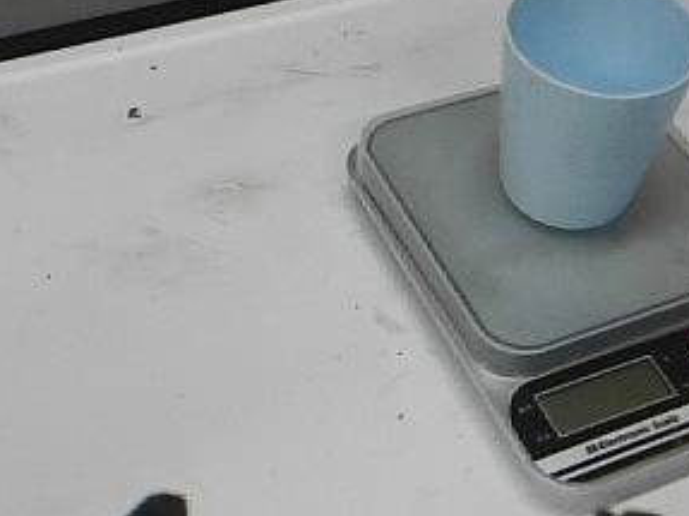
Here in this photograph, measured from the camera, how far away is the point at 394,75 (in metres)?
0.611

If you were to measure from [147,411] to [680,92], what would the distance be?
23.6cm

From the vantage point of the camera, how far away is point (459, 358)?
1.524 ft

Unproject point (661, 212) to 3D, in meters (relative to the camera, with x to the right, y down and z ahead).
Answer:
(0.135, -0.020, 0.496)

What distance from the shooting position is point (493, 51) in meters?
0.628

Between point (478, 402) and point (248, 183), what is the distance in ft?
0.519

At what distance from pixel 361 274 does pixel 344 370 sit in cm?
5.4

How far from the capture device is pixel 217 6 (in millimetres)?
647

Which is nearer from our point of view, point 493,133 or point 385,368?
point 385,368

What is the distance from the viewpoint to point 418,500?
43.9 cm

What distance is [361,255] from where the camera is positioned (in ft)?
1.719

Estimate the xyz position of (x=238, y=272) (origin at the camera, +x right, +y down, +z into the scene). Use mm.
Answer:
(-46, 6, 515)

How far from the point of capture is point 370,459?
1.479 ft

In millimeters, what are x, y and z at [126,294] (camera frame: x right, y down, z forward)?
(-92, 15, 505)

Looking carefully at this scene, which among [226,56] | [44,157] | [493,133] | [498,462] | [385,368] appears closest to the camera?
[498,462]

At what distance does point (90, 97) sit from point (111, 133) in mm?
29

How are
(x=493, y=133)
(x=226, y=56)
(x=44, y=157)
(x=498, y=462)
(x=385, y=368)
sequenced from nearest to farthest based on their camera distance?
(x=498, y=462)
(x=385, y=368)
(x=493, y=133)
(x=44, y=157)
(x=226, y=56)

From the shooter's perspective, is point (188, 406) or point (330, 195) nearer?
point (188, 406)

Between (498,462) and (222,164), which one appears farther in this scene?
(222,164)

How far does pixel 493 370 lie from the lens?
0.453 meters

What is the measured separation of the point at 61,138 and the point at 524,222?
0.745 ft

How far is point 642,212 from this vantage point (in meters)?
0.495
